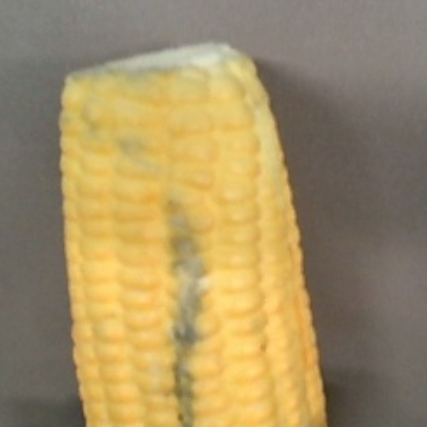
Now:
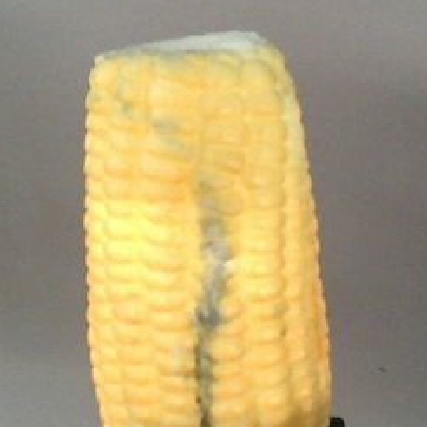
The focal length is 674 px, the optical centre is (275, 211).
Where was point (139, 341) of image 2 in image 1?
moved
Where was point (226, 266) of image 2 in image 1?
moved
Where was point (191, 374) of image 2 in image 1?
moved
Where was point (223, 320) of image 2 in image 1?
moved
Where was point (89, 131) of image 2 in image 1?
moved
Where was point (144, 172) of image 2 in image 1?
moved
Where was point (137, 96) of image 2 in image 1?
moved
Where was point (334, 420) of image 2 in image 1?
on the gripper
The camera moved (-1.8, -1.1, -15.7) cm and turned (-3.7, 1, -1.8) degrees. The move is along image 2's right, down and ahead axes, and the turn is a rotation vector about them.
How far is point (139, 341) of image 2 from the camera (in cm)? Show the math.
Match in image 1: it moved, so can't triangulate
Depth by eye ~ 11.6 cm
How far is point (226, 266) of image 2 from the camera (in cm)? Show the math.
Match in image 1: it moved, so can't triangulate
Depth by eye ~ 11.4 cm
